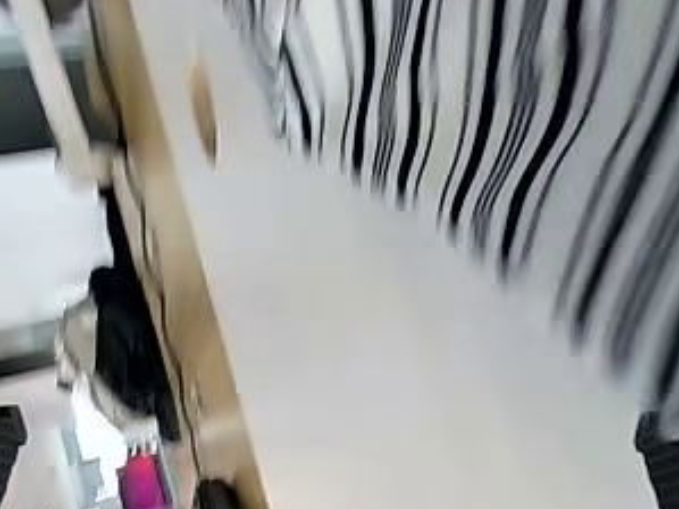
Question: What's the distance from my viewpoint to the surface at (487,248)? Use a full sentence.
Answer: Measured from the camera, the surface at (487,248) is 13.6 centimetres away.

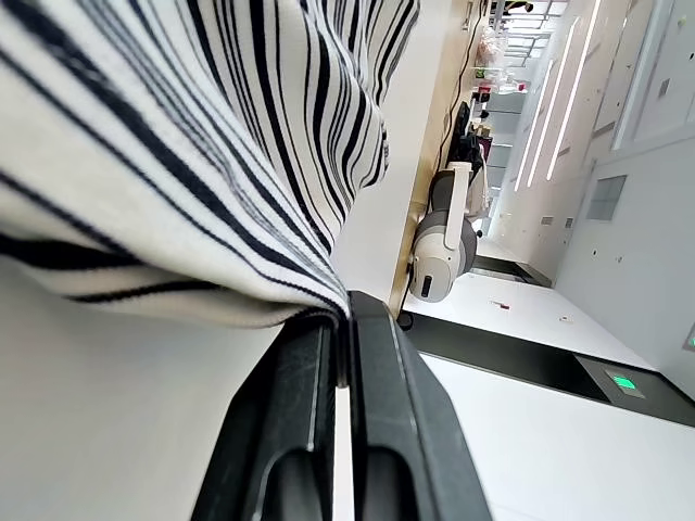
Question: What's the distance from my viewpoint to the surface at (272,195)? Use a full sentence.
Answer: Measured from the camera, the surface at (272,195) is 7.8 centimetres away.

